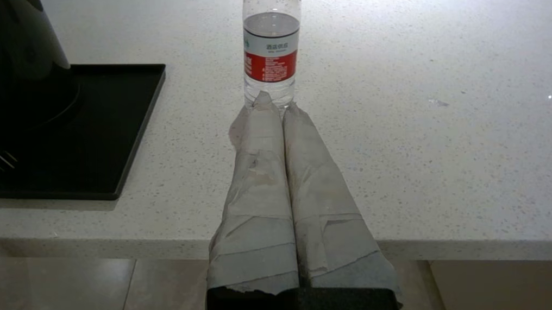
Out of point 484,101 and point 330,30, which is closer in? point 484,101
What's the length of the vector from point 69,6 to point 348,80? ~23.1 inches
How far away does point 348,80 sit from the point where this was shot? ~19.8 inches
Please estimate how far point 27,282 lies from point 432,204. ~48.3 inches
Is point 27,282 more in the foreground than point 432,204? no
I'm trying to tell which is farther from the camera, point 69,6 or point 211,122. point 69,6
